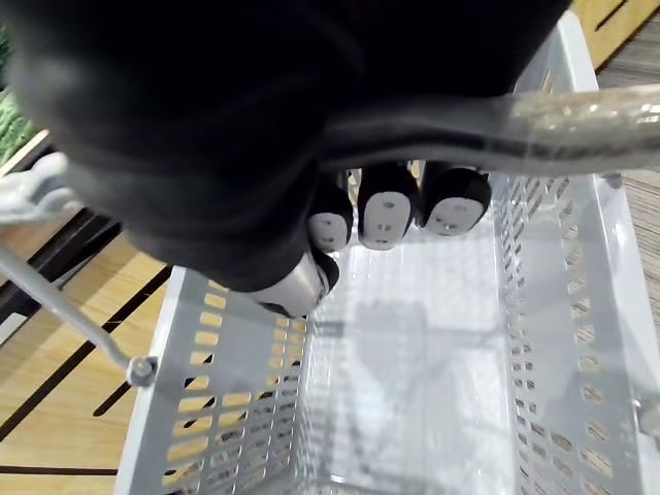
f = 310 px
Input: Say which is nearer to the lens: point (595, 360) or point (507, 385).
Output: point (595, 360)
Input: Taking 0.2 meters as the threshold, is point (443, 328) beyond it from the camera?
Output: yes
Input: What's the depth of point (291, 315) in this frame in m? No need to be exact.
Output: 0.12 meters
Input: What distance is there between point (507, 385) and point (595, 360) in m? No need to be exact.
Output: 0.18 meters
Input: Is the separation between point (512, 169) and the camera under 0.12 meters?
Output: yes
Input: Determine the distance from point (512, 169) to point (406, 263). Answer in m. No need to be exact.
Output: 0.28 meters
Input: Check whether the distance from the camera to point (636, 320) exceeds 0.3 meters.
Output: no
